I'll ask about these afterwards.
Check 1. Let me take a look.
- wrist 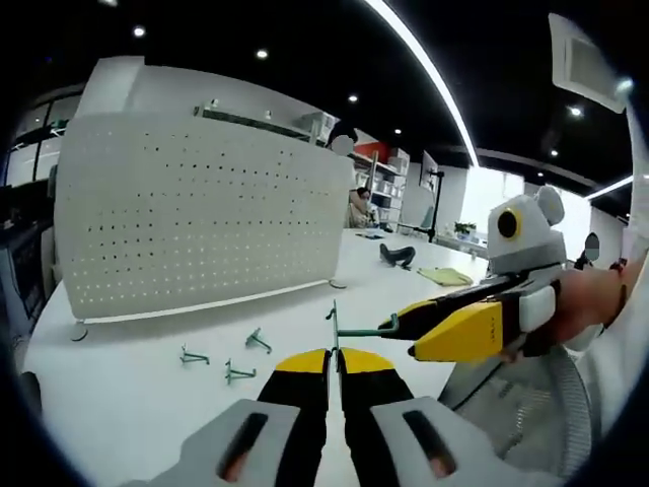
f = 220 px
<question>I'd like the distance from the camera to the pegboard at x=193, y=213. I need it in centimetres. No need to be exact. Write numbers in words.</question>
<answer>thirty-three centimetres</answer>
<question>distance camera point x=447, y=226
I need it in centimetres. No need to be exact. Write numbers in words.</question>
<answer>three hundred forty-two centimetres</answer>
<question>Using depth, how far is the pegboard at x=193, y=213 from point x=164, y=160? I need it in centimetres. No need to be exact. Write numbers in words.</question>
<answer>eleven centimetres</answer>
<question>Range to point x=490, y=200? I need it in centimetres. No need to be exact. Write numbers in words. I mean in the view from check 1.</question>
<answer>four hundred twenty-four centimetres</answer>
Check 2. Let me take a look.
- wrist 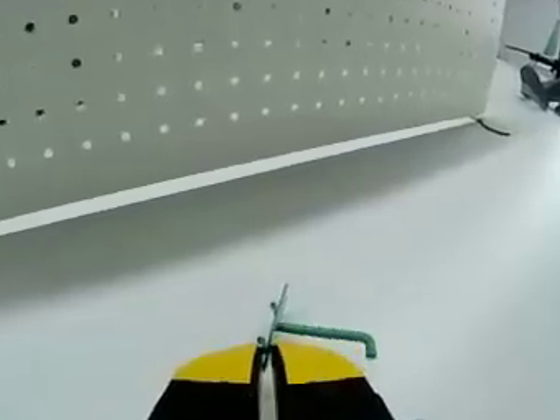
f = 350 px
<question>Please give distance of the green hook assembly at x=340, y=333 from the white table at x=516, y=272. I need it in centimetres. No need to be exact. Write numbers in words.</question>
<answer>fourteen centimetres</answer>
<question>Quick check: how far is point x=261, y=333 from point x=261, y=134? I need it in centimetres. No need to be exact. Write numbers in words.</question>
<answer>sixteen centimetres</answer>
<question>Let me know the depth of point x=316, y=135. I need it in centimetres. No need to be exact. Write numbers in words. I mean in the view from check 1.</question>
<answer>two hundred sixty-one centimetres</answer>
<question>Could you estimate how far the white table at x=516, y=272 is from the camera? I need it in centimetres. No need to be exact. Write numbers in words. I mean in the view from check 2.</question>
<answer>nineteen centimetres</answer>
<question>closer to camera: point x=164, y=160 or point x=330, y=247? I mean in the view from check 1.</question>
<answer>point x=164, y=160</answer>
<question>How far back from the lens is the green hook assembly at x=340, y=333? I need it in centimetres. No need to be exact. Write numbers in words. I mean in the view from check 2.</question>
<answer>fifteen centimetres</answer>
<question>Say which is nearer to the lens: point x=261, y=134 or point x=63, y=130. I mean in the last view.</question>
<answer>point x=63, y=130</answer>
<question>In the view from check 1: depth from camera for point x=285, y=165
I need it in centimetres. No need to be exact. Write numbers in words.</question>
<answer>forty-four centimetres</answer>
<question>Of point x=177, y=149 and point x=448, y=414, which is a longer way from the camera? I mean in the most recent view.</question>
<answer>point x=177, y=149</answer>
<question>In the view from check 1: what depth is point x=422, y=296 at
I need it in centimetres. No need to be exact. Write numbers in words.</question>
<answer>sixty-three centimetres</answer>
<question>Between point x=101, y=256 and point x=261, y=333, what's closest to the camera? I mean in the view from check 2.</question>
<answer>point x=261, y=333</answer>
